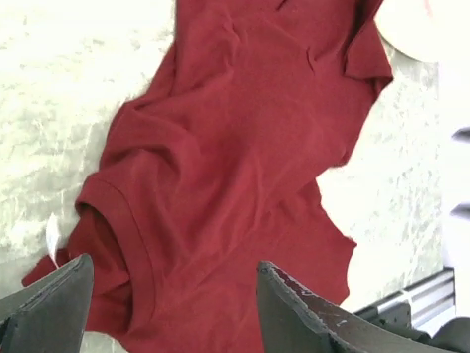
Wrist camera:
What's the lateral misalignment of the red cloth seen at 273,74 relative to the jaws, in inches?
3.4in right
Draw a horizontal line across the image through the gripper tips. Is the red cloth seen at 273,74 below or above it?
above
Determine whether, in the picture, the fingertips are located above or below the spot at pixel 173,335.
above
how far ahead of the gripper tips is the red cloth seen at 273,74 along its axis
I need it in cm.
approx. 28.2cm
